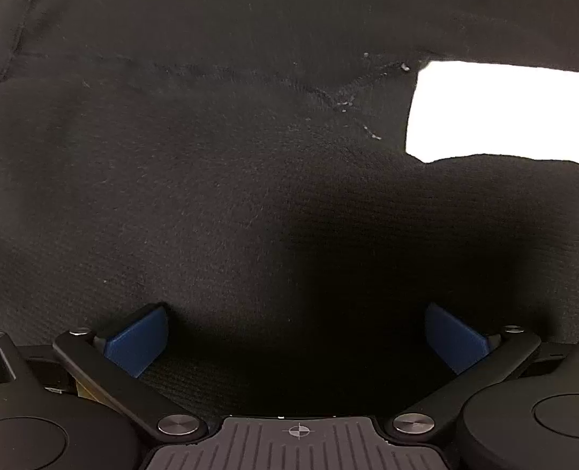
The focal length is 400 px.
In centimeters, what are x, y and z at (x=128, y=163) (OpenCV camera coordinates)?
(-6.4, -2.8, 14.8)

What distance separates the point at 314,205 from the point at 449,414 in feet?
0.283

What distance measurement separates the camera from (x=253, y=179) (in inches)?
5.56

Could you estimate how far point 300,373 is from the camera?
0.137 meters

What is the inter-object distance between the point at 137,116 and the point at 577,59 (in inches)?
9.13

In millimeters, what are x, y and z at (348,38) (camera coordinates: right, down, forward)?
(28, -94, 173)

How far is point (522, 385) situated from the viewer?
6.6cm

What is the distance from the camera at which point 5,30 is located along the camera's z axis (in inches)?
6.74

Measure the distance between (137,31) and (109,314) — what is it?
13.7cm

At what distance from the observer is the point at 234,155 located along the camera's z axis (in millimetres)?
145

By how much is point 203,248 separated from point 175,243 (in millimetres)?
11

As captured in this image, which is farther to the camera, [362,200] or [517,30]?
[517,30]

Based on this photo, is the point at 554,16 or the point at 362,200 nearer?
the point at 362,200

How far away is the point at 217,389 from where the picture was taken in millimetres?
137

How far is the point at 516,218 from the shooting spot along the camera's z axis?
0.130 meters

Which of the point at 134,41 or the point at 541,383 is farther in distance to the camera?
the point at 134,41

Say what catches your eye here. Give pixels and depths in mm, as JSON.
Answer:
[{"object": "pale bedspread", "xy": [495, 100], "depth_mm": 167}]

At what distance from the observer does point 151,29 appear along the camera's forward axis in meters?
0.172
